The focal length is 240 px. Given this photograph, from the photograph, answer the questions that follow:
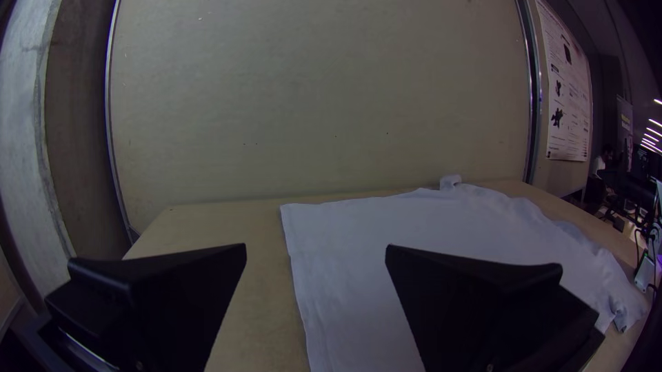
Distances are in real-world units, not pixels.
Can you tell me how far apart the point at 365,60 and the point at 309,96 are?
0.174 m

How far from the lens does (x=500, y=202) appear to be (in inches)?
19.08

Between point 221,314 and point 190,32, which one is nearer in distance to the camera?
point 221,314

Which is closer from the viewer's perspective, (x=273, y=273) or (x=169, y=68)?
(x=273, y=273)

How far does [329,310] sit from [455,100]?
0.673 m

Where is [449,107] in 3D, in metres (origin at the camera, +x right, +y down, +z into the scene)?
(0.397, -0.242, 0.599)

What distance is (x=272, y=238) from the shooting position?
374 millimetres

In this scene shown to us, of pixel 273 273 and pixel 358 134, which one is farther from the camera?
pixel 358 134

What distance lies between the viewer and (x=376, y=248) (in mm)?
341

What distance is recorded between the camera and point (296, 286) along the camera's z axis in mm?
267

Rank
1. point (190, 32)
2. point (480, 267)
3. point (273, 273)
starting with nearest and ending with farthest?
1. point (480, 267)
2. point (273, 273)
3. point (190, 32)

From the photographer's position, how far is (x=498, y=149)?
67.6cm

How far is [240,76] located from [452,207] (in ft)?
1.872

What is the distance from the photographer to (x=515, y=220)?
38.6 cm

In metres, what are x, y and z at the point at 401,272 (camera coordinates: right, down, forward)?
(0.034, 0.034, 0.087)

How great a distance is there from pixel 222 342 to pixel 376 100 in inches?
23.07

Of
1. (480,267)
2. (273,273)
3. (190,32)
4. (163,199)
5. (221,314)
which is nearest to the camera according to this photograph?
(480,267)

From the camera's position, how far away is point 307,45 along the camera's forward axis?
0.492 m

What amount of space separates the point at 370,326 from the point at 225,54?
0.585m

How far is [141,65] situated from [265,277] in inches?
22.90

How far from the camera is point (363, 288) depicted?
26.2cm

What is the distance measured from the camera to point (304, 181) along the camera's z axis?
0.596 meters

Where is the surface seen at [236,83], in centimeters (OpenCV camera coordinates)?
(-18.3, -24.4, 49.2)
